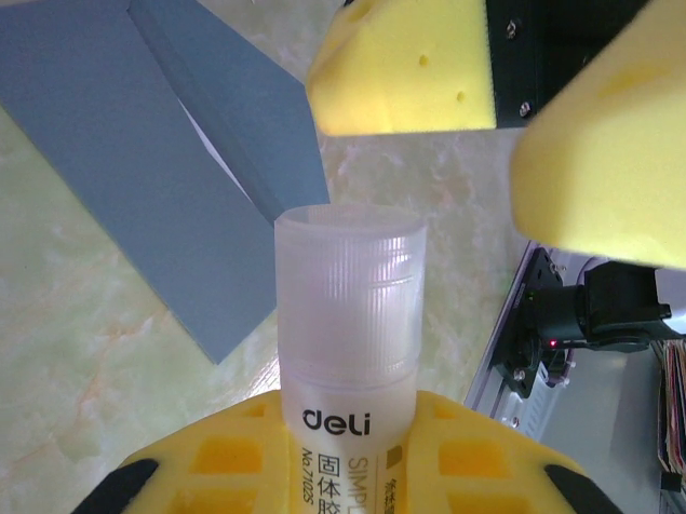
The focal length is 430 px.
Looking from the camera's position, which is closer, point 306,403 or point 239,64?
point 306,403

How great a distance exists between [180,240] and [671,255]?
249 mm

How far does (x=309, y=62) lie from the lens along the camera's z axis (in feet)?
1.170

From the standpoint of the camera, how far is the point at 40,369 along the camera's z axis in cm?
20.2

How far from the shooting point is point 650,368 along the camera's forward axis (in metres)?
0.797

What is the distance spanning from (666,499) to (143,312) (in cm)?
88.6

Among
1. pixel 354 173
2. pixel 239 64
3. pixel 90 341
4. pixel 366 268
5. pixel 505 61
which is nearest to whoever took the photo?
pixel 366 268

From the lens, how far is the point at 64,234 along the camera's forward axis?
0.715 feet

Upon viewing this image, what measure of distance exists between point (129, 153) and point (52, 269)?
0.256 ft

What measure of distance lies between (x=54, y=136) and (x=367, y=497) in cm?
24.4

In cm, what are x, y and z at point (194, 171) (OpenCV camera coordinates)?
(-9.5, -5.5, 27.1)

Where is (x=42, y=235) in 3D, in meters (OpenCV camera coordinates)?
(-0.151, -0.011, 0.212)

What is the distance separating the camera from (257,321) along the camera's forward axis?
28.0 centimetres

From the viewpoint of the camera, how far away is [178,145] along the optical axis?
0.267m

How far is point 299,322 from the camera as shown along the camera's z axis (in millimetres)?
64

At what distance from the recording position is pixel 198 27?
0.958 feet

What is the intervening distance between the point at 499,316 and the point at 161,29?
1.379 ft

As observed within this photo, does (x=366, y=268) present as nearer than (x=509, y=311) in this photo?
Yes

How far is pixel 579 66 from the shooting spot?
0.120m

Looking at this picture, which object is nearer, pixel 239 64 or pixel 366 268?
pixel 366 268

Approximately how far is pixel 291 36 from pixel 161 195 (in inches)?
7.32

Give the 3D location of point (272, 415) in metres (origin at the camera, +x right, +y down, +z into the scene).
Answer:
(-0.013, 0.030, 0.080)

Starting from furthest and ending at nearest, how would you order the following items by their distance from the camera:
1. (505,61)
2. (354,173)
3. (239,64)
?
(354,173), (239,64), (505,61)
